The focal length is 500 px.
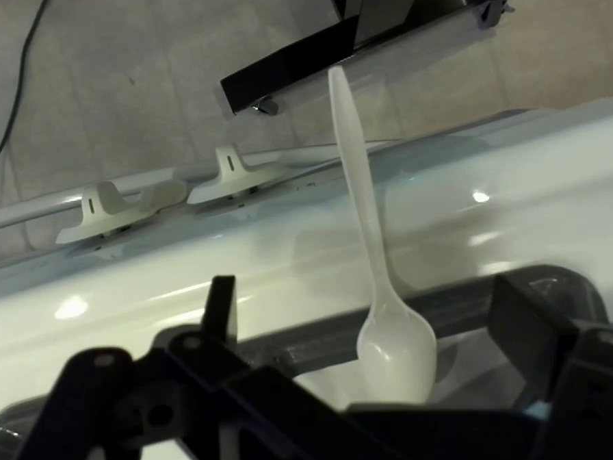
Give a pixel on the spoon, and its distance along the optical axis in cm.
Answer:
(373, 239), 19.9 cm

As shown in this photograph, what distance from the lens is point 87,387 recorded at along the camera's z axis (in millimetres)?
97

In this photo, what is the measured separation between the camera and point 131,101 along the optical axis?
1.184 metres

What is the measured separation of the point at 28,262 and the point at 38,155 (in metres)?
1.109

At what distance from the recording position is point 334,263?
20.5 centimetres

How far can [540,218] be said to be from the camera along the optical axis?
20.2 centimetres

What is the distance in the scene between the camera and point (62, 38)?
3.940ft

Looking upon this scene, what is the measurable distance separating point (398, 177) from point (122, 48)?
1.158m

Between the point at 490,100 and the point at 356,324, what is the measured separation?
102.9cm

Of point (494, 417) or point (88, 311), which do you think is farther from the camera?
point (88, 311)

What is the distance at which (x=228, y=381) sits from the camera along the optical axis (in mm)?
95

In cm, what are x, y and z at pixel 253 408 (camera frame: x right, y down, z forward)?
(-0.9, 3.1, 8.7)

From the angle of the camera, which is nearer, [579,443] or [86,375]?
[579,443]

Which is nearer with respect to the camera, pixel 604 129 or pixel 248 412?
pixel 248 412

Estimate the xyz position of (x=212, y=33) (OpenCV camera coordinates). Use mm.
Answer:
(-219, -457, 1154)

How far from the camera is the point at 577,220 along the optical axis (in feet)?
0.664

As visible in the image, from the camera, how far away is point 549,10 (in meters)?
1.100

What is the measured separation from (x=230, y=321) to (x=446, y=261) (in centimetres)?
10.6

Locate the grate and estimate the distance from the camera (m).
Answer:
(318,342), 0.205 m
